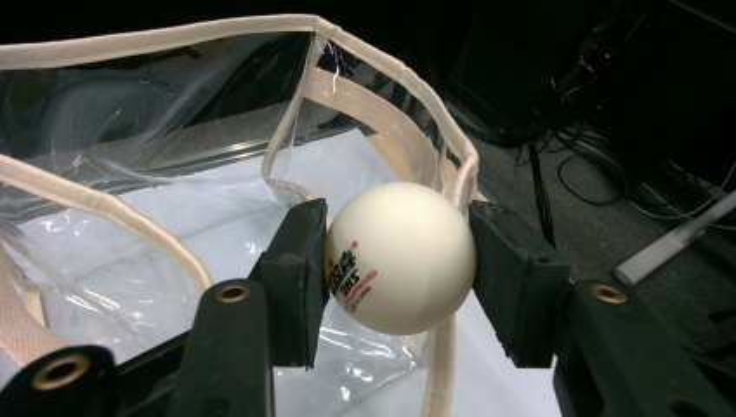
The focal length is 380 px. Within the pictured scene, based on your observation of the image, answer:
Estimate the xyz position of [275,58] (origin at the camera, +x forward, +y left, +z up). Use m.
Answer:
(0.269, 0.066, 0.107)

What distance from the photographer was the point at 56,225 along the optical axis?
0.33m

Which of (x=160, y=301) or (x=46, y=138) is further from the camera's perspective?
(x=160, y=301)

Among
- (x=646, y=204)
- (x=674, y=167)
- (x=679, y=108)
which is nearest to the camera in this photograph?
(x=679, y=108)

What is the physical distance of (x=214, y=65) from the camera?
243mm

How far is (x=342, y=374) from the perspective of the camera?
295 millimetres

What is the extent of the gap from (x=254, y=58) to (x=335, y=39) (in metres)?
0.06

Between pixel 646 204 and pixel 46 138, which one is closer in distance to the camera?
pixel 46 138

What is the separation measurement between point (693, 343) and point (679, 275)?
0.819 ft

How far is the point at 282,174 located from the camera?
1.123 ft

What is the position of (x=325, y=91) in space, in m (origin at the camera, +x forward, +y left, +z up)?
(0.292, 0.032, 0.090)

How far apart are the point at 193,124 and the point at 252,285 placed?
233 millimetres

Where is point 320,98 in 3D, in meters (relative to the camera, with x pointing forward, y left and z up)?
(0.296, 0.037, 0.086)

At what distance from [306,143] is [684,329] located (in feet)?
4.30

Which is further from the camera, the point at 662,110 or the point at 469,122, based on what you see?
the point at 469,122

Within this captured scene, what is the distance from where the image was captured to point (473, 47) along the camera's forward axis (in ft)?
4.81

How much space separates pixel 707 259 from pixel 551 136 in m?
0.71

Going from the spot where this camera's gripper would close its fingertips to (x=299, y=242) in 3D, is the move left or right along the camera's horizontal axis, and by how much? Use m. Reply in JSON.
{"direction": "left", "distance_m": 0.023}

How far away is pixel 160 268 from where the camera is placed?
1.068 feet

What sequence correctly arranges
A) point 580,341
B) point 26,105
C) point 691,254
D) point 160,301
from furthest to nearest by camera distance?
point 691,254 > point 160,301 > point 26,105 > point 580,341

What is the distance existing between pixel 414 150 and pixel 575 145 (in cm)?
165.6

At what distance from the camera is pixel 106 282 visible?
1.021ft

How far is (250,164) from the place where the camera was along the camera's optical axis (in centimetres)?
41.1

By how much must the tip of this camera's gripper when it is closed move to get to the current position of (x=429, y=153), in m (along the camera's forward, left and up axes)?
(0.124, -0.030, 0.040)

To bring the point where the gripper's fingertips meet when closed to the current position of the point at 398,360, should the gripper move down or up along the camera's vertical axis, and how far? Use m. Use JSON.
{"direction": "down", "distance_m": 0.118}

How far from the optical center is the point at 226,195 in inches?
14.98

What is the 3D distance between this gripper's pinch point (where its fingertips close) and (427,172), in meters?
0.13
